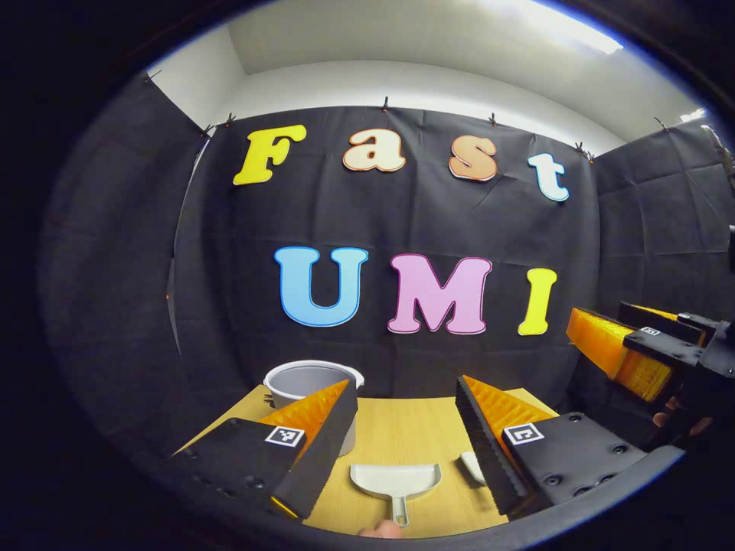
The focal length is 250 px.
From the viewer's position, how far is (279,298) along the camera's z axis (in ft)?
1.974

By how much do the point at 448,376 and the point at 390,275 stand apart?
1.077 feet

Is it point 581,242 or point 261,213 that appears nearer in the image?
point 581,242

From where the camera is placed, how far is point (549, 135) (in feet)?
1.509

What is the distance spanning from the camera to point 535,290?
1.621 ft

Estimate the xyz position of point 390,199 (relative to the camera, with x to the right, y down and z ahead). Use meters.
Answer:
(0.050, -0.206, 0.554)

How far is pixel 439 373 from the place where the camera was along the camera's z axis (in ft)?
1.810

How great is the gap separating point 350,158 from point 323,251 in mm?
277

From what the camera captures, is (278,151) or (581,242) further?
(278,151)

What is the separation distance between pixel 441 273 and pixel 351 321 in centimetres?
25.5

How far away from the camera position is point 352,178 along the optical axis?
0.564 meters

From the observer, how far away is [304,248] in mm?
582

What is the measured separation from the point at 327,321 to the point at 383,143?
534 mm

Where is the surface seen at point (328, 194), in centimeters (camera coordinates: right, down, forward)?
(-9.9, -22.4, 56.8)

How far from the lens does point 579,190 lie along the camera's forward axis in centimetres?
41.5

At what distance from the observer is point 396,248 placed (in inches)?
22.13

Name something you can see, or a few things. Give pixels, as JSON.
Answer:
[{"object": "grey round garbage bin", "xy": [311, 380]}, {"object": "small white dustpan", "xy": [396, 482]}, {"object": "wooden desktop", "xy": [403, 428]}]
